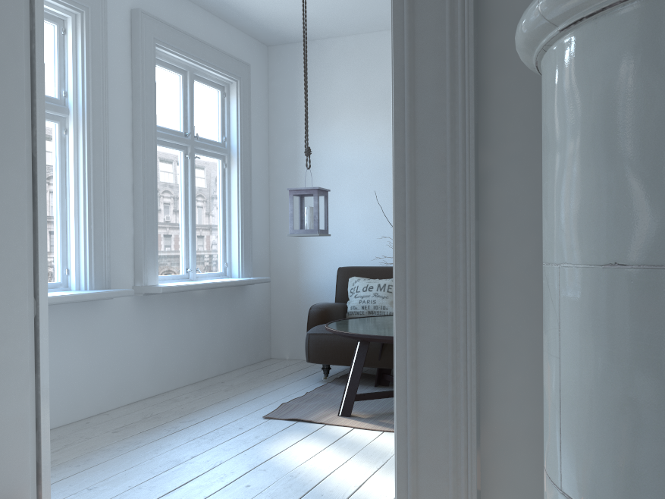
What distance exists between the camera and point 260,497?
263 centimetres

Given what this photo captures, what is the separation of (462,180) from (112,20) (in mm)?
3525

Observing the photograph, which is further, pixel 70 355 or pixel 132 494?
pixel 70 355

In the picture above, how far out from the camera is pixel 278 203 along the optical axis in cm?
605

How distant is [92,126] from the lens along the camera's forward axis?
3945 mm

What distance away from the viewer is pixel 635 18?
78cm

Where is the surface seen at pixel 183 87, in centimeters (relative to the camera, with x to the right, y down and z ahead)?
(-110, -119, 499)

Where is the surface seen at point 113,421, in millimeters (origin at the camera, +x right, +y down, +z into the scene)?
(-1259, 987, 3874)

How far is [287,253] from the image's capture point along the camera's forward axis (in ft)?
19.7

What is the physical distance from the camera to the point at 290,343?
601 centimetres

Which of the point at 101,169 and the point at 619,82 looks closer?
the point at 619,82

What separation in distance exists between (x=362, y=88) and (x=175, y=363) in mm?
2748

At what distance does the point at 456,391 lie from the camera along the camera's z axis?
137 centimetres

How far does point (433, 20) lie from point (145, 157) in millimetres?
3325

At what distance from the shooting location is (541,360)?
1.36m

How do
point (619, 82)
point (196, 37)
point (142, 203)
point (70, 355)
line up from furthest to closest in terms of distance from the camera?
point (196, 37) → point (142, 203) → point (70, 355) → point (619, 82)

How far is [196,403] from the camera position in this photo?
14.1 feet

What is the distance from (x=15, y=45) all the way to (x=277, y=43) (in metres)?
4.09

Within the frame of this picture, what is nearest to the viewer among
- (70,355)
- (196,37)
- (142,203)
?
(70,355)

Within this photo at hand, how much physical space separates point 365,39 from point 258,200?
1656 mm

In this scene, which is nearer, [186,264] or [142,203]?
[142,203]

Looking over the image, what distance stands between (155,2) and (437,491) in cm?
414

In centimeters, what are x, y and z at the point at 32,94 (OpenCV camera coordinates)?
(-98, -50, 221)
